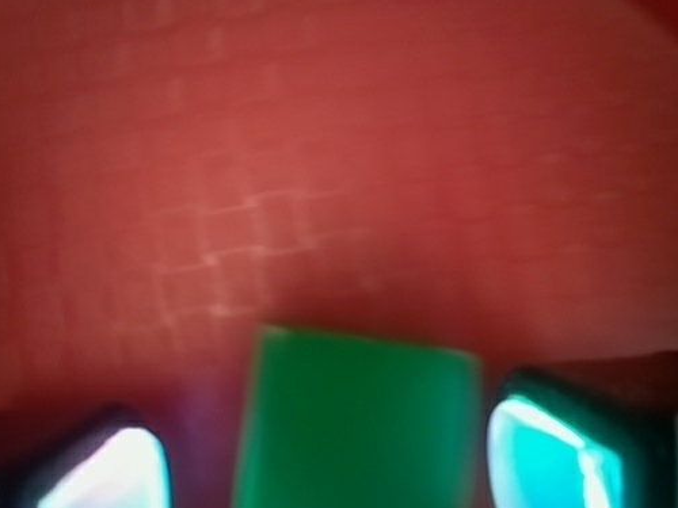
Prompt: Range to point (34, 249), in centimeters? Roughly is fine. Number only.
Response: 9

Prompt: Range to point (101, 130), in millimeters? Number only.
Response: 92

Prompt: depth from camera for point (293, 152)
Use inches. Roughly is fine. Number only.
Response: 4

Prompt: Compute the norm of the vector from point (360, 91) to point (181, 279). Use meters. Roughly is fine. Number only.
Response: 0.05

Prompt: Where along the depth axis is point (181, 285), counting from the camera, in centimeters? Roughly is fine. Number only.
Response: 9

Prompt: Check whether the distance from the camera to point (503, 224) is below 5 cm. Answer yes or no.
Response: No.

